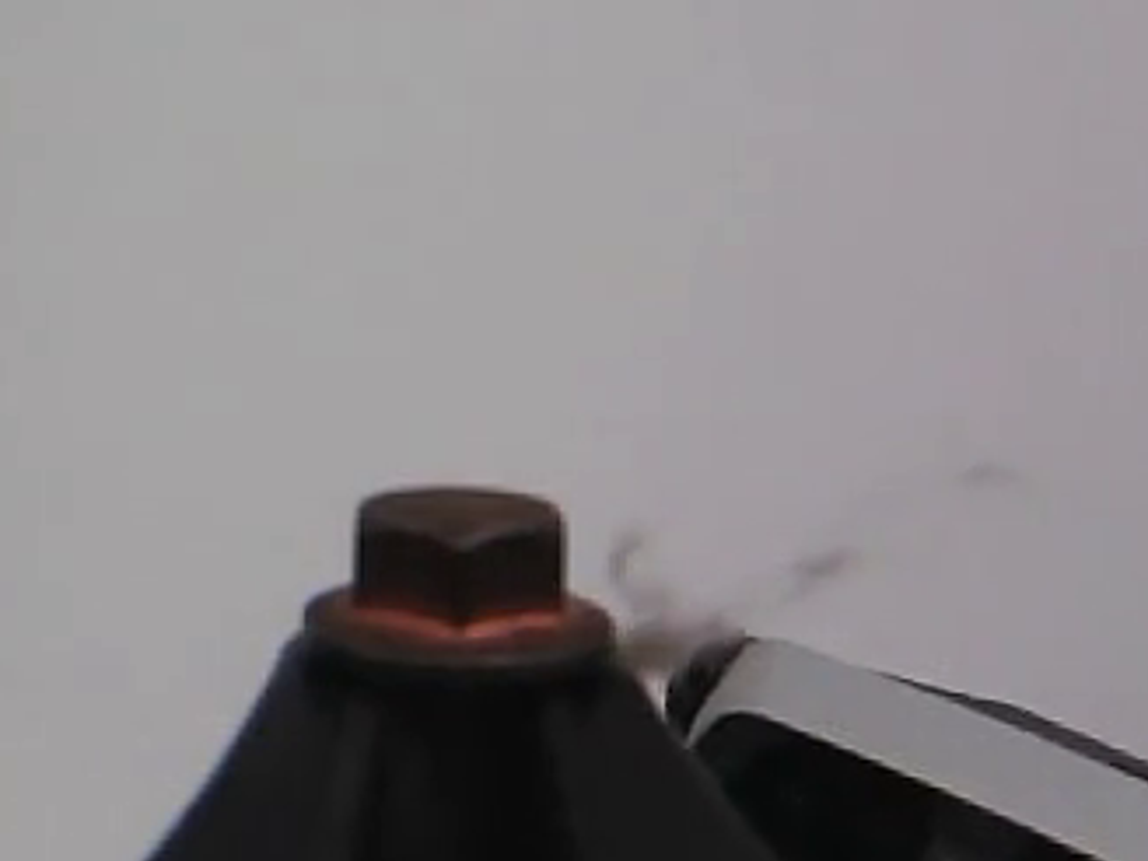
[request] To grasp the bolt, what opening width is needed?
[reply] 13 mm
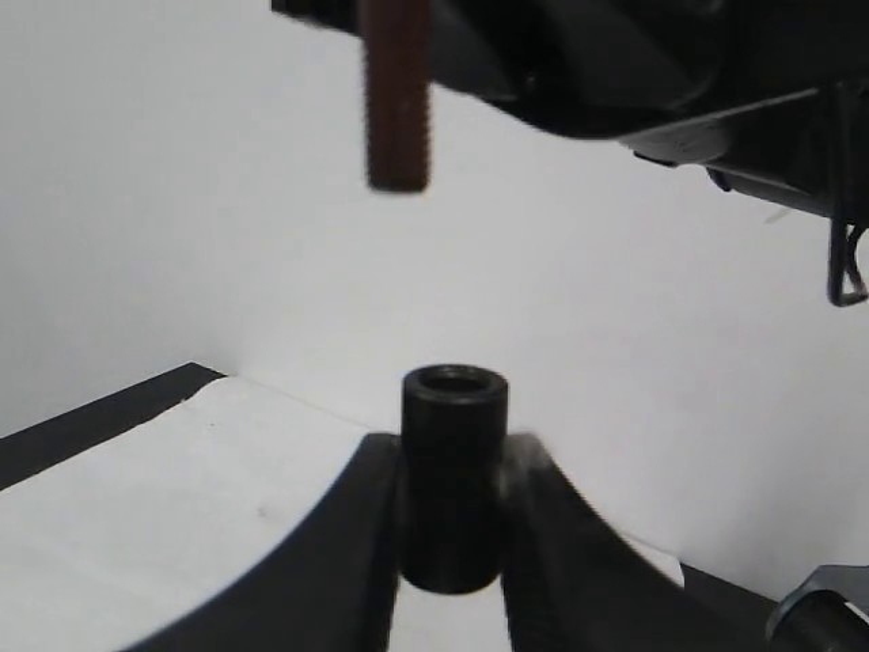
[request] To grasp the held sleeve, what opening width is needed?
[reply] 14 mm
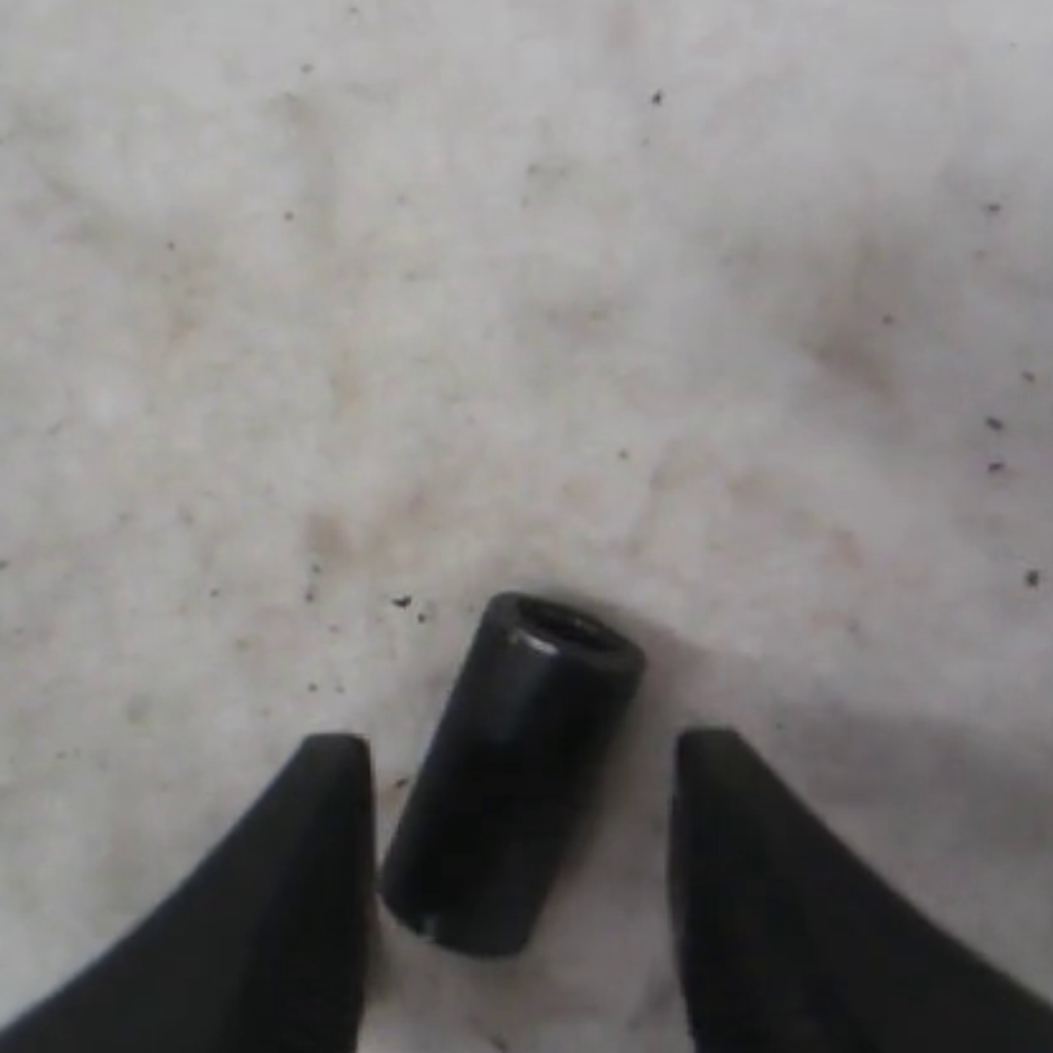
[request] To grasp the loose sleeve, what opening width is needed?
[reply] 18 mm
